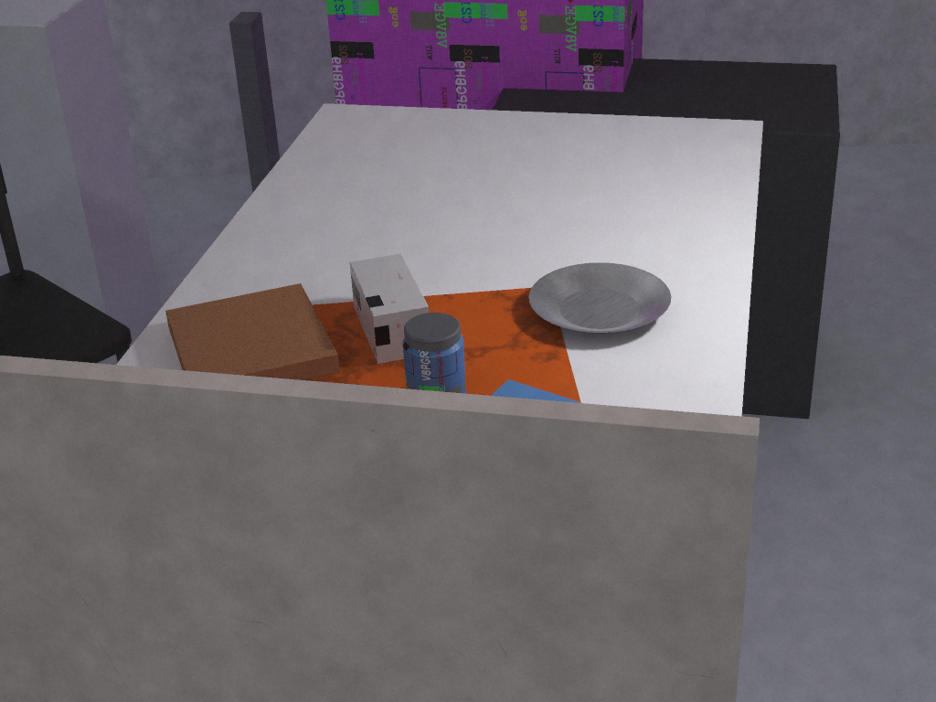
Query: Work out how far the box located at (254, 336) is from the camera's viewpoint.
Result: 1.59 m
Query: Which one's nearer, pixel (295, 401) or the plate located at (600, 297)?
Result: Pixel (295, 401)
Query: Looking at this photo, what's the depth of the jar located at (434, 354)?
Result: 1.44 m
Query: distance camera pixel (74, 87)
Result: 3.03 m
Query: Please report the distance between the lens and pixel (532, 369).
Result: 1.56 m
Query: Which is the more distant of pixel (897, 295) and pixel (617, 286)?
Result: Pixel (897, 295)
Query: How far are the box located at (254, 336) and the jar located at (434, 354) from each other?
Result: 0.27 m
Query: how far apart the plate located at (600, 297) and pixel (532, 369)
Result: 0.18 m
